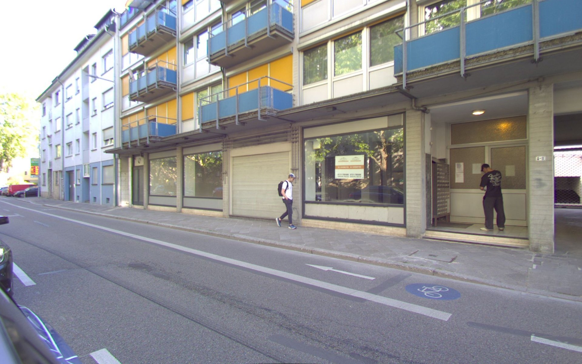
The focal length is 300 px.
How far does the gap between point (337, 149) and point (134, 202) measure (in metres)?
13.5

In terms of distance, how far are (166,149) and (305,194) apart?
996 cm

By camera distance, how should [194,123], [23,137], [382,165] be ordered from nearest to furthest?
[194,123], [382,165], [23,137]

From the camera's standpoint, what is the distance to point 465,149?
365 inches

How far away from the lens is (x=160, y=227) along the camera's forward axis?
12119 mm

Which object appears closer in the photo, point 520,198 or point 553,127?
point 553,127

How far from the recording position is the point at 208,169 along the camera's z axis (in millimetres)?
21661

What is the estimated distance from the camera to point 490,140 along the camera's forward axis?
29.2 feet

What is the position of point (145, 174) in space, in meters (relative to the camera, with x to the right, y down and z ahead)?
(-8.53, -0.39, 18.38)

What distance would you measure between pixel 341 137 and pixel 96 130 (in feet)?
74.3

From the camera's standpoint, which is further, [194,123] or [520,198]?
[194,123]

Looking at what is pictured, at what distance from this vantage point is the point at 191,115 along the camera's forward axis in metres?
15.2

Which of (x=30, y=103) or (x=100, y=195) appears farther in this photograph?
(x=30, y=103)

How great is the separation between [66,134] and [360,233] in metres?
33.7

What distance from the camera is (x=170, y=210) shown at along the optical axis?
53.9ft

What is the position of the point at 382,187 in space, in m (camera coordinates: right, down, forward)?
(6.18, 0.42, 19.39)

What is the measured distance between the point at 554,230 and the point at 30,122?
324 feet

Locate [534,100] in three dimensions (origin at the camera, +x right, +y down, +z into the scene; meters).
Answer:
(5.15, -1.62, 6.29)

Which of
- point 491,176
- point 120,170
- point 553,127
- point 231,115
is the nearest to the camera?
point 553,127

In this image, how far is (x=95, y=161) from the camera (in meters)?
24.7

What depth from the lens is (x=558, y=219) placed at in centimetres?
602

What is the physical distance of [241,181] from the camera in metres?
12.6

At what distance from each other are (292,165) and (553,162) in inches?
270
